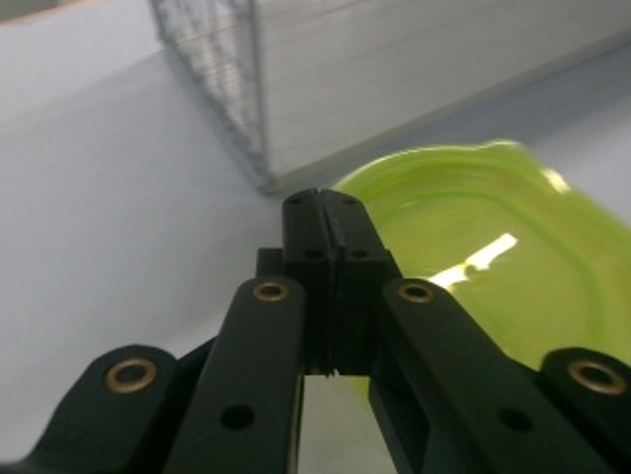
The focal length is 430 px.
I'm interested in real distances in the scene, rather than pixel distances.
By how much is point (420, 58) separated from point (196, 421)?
0.859 ft

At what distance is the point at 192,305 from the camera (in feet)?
0.594

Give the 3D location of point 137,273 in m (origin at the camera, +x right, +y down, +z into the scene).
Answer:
(-0.081, 0.017, 0.189)

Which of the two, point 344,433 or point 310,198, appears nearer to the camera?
point 310,198

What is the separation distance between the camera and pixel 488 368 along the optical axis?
6.1 centimetres

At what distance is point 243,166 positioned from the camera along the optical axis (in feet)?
0.739

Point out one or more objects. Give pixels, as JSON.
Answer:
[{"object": "round yellow-green lid", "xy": [511, 267]}]

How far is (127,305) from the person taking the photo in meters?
0.180

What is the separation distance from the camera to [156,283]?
18.6 cm

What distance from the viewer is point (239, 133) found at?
0.739 ft

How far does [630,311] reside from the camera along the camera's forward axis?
15.7cm

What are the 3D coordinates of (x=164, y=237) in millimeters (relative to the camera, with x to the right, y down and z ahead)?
(-72, 0, 200)

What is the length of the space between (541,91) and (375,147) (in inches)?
4.88

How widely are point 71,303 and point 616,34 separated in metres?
0.355

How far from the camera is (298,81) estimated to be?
247 mm

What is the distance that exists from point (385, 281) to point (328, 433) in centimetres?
9.3

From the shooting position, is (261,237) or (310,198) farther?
(261,237)

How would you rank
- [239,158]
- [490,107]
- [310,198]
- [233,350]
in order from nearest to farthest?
[233,350] → [310,198] → [239,158] → [490,107]
